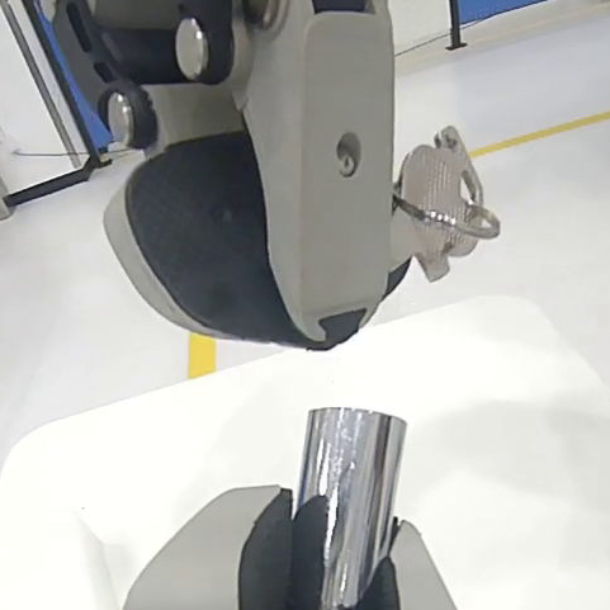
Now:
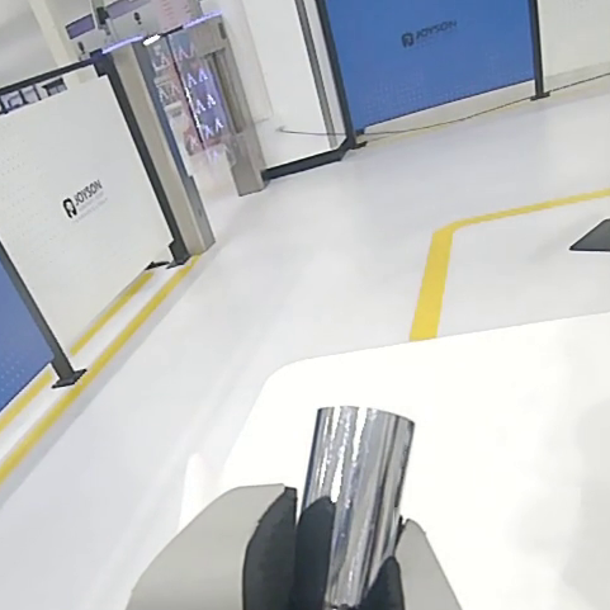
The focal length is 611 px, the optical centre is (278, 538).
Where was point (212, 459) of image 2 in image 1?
out of view
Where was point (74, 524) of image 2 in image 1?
out of view
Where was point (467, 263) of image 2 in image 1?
hidden
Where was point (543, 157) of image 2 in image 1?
hidden
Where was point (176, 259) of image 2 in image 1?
out of view
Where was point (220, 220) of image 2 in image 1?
out of view
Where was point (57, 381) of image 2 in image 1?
out of view
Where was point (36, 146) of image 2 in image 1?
out of view
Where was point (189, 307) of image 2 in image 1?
out of view
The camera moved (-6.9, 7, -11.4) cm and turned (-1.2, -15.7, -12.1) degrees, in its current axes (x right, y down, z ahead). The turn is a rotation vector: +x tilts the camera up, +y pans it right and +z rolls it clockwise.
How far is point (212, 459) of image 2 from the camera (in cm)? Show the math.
Match in image 1: out of view, so can't triangulate
Depth by eye ≈ 197.2 cm
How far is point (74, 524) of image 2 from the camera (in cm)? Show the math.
Match in image 1: out of view, so can't triangulate
Depth by eye ≈ 196.0 cm
